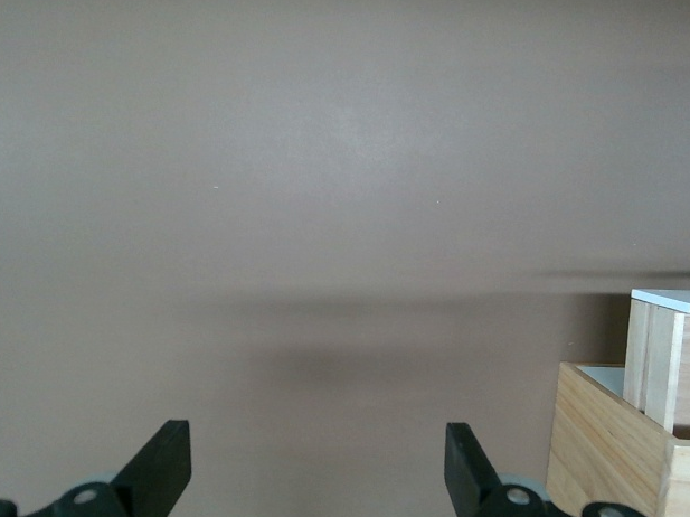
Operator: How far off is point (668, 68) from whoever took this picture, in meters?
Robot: 0.517 m.
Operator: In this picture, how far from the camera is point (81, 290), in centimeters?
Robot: 55.9 cm.
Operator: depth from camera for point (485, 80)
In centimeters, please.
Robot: 51.9 cm.
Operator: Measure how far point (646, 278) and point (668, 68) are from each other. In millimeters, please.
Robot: 254 mm.
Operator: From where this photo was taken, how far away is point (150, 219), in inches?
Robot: 21.5 in.
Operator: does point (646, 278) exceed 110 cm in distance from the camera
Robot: No.
